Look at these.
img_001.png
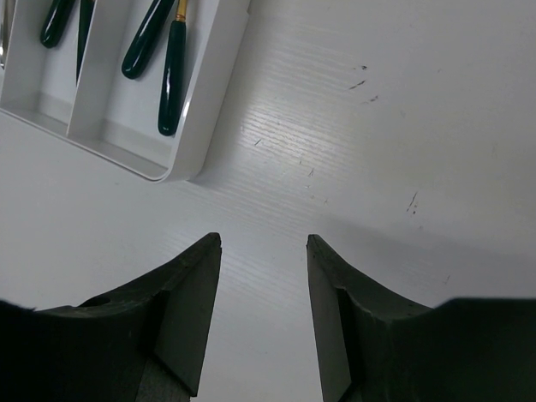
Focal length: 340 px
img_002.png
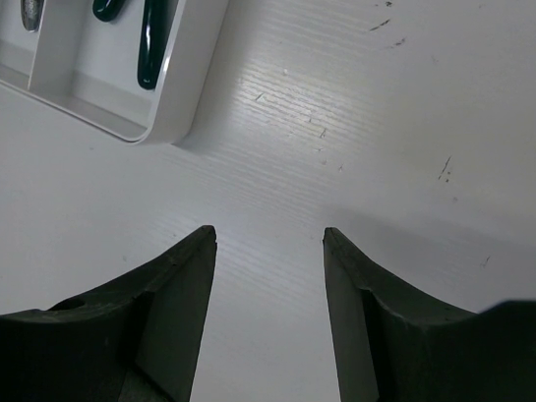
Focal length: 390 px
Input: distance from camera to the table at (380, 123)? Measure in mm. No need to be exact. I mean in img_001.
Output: 221
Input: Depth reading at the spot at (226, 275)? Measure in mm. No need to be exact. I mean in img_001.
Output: 276
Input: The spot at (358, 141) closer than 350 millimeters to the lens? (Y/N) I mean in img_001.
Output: Y
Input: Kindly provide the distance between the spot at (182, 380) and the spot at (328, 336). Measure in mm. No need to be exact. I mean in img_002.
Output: 156
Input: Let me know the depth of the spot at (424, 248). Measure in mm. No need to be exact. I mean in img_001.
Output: 220
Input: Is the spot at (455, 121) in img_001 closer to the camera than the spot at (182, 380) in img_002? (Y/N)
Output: N
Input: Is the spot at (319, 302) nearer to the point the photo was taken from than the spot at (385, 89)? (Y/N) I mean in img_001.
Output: Y
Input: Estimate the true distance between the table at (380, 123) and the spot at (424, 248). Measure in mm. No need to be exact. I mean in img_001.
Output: 88
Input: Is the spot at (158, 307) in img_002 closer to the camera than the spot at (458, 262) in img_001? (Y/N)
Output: Y
